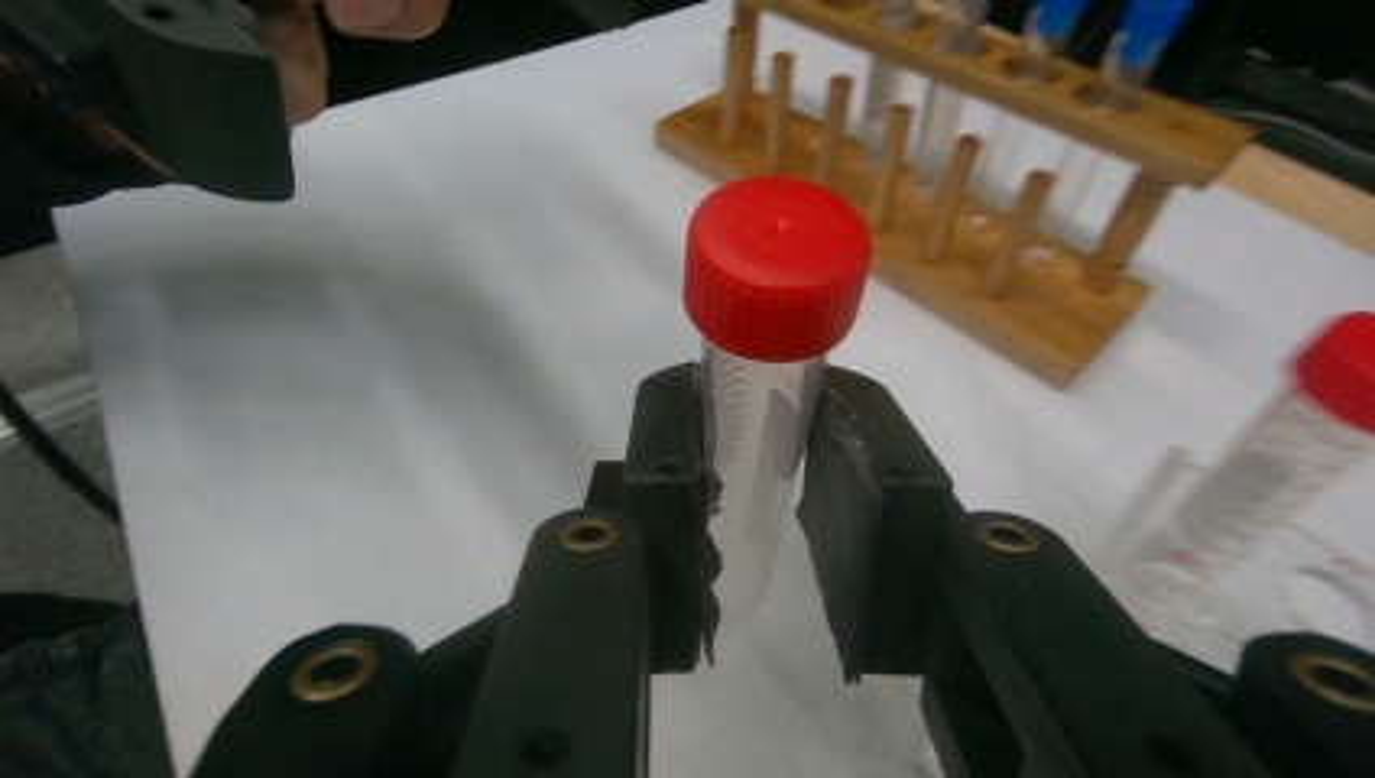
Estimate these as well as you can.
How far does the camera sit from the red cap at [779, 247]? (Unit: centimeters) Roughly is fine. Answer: 6 cm.
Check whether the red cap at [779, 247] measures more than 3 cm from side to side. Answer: Nope.
